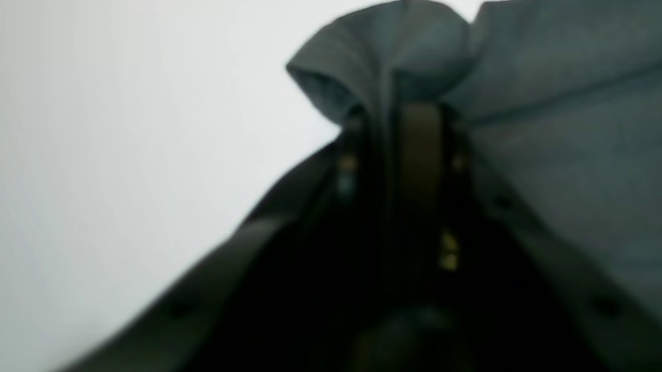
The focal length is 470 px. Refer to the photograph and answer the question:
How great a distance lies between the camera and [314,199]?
94 millimetres

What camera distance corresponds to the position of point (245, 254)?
77 millimetres

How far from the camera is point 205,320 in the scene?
0.214 ft

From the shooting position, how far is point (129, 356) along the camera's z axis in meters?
0.060

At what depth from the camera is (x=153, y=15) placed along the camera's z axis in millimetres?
161

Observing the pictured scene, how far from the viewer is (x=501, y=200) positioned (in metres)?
0.089

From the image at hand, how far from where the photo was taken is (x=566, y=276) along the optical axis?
67mm

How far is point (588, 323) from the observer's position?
5.9 cm

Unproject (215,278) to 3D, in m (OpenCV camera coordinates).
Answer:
(-0.016, 0.013, 0.073)

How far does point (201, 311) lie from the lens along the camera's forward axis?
6.7 cm
